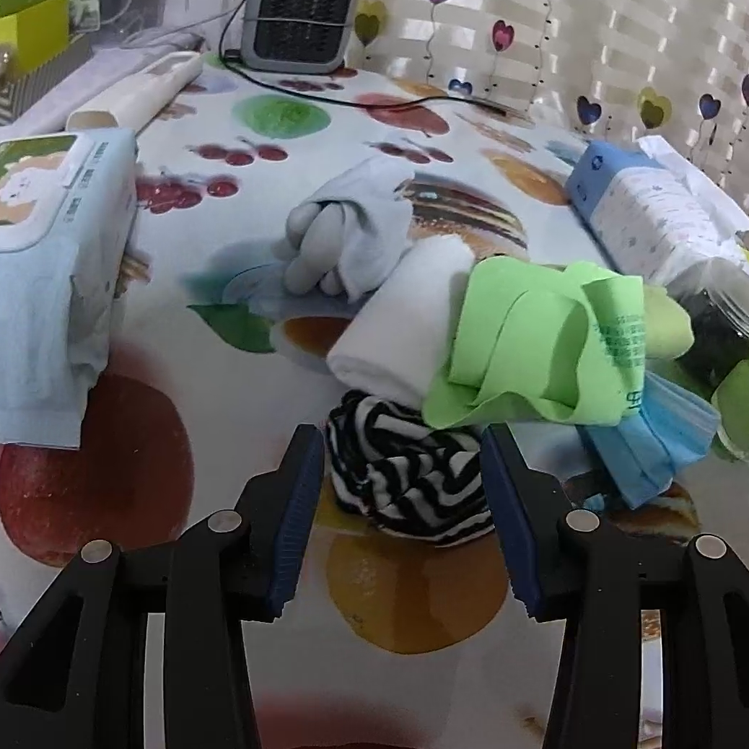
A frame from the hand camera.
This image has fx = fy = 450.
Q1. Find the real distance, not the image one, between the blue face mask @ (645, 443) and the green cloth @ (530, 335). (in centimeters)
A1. 6.9

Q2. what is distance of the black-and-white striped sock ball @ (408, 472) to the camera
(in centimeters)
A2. 13.4

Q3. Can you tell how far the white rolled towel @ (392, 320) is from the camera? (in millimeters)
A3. 172

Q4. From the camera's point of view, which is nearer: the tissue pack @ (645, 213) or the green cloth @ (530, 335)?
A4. green cloth

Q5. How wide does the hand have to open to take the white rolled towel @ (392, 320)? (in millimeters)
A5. 37

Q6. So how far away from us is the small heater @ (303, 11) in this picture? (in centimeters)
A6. 37.1

